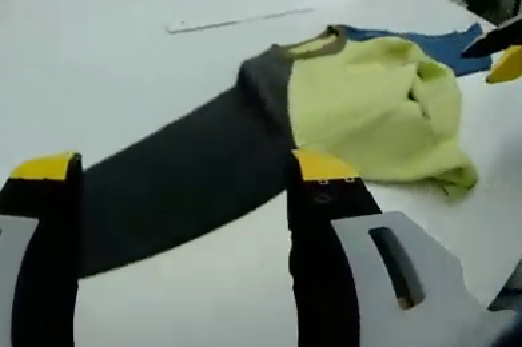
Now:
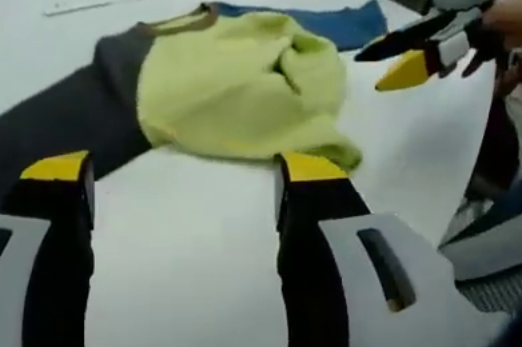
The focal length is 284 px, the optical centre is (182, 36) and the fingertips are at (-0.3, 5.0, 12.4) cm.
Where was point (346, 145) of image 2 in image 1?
[468, 167]
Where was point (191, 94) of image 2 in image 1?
[346, 120]
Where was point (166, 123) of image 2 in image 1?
[324, 147]
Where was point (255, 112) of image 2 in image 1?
[398, 137]
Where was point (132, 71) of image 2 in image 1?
[281, 96]
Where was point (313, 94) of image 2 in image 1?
[439, 119]
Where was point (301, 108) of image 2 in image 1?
[431, 133]
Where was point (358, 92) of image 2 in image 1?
[470, 116]
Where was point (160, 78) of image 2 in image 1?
[308, 103]
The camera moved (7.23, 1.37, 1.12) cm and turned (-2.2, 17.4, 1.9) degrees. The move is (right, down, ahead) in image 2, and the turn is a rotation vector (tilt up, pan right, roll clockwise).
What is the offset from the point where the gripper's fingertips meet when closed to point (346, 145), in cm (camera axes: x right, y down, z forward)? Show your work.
Match in image 1: (468, 167)
Lens distortion: too large to triangulate
Depth ≈ 19.2 cm
Right of the camera ≈ 13.4 cm
Down from the camera ≈ 8.9 cm
Offset = (right, down, depth) − fingertips = (13.4, 8.9, 19.2) − (-0.3, 5.0, 12.4) = (13.7, 3.9, 6.8) cm
If I closed now, would that point be between the fingertips? no
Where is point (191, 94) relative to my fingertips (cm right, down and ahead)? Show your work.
Match in image 1: (346, 120)
Lens distortion: too large to triangulate
Depth ≈ 26.0 cm
Right of the camera = (x − centre x) × depth ÷ focal length = (191 − 182) × 26.0 ÷ 284 = 0.8 cm
Down from the camera = (y − centre y) × depth ÷ focal length = (94 − 36) × 26.0 ÷ 284 = 5.3 cm
Offset = (right, down, depth) − fingertips = (0.8, 5.3, 26.0) − (-0.3, 5.0, 12.4) = (1.1, 0.3, 13.6) cm
If I closed now, would that point be between the fingertips? no
